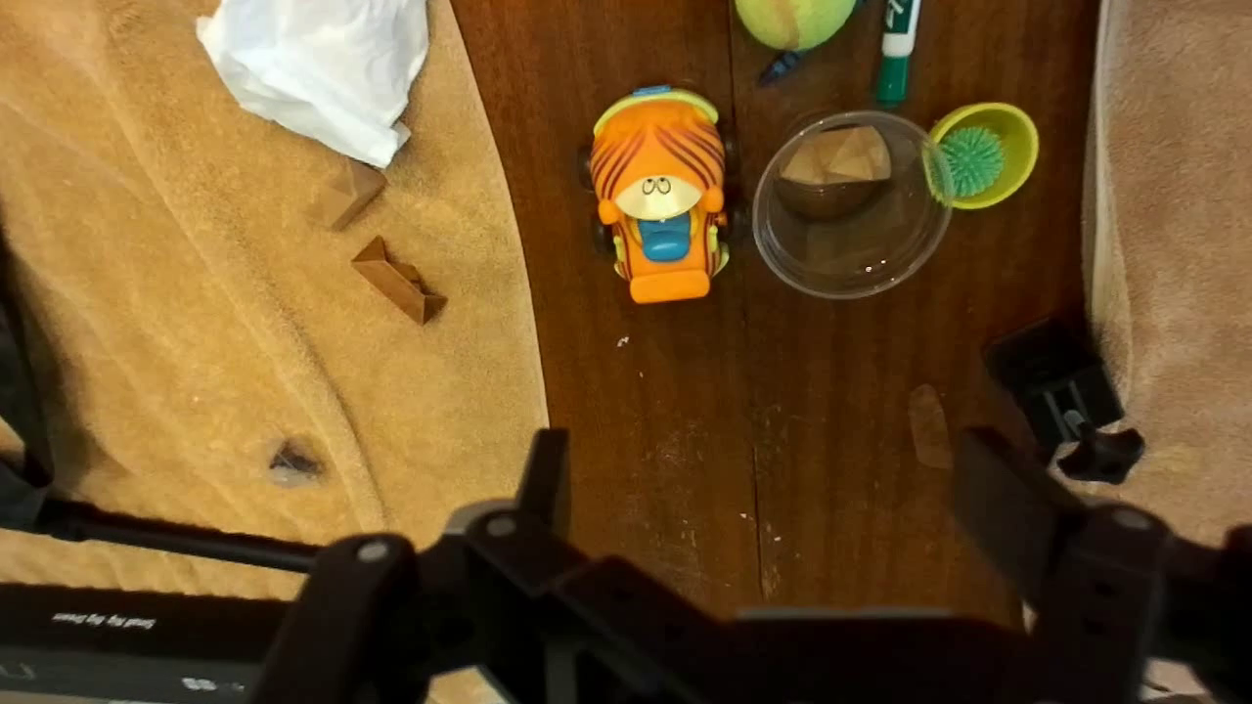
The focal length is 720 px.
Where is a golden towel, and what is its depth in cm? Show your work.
Location: (421, 391)
Opposite edges: (16, 274), (527, 274)
Apparent size = 527 - 16 = 511 px
Real size: about 37.0 cm
Distance = focal length * real size / apparent size = 720 * 37.0 / 511 = 52.1 cm
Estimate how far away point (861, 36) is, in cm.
40.5
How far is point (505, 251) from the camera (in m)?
0.49
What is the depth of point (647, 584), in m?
0.09
